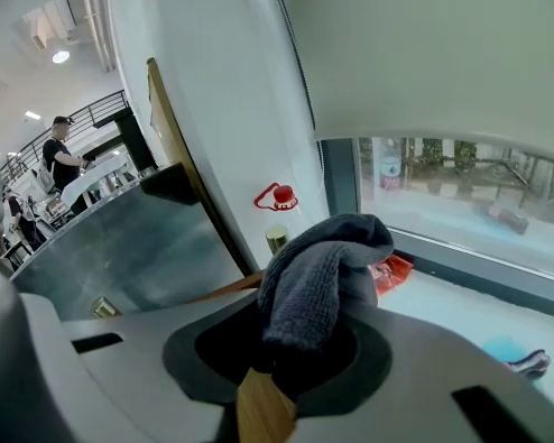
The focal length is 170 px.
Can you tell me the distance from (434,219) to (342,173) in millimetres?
376

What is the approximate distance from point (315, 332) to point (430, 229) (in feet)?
1.86

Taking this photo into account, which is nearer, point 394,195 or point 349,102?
point 349,102

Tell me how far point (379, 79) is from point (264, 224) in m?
0.31

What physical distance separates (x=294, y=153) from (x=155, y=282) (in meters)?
0.33

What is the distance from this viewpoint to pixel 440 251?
0.34 meters

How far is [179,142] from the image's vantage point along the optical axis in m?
0.27

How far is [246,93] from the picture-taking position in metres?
0.23

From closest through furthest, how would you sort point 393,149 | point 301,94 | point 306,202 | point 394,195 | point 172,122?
point 172,122, point 301,94, point 306,202, point 393,149, point 394,195

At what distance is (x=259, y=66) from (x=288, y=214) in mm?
264

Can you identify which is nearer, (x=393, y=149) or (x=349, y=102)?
(x=349, y=102)

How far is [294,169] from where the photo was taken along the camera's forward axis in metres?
0.34

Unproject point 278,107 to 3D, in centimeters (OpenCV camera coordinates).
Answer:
(0.1, -20.9, 26.9)

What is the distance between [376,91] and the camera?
182 mm

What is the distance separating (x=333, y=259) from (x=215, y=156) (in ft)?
0.73

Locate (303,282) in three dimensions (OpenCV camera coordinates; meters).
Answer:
(0.013, 0.031, 0.083)

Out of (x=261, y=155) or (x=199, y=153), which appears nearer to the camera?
(x=199, y=153)

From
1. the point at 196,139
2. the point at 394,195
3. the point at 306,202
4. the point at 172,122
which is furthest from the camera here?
the point at 394,195

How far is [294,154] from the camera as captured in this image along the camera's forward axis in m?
0.32

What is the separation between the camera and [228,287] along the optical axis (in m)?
0.17

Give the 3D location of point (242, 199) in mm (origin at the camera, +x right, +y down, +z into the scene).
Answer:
(-58, -38, 283)

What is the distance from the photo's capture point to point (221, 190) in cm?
25.5

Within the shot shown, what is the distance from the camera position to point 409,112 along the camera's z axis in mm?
166
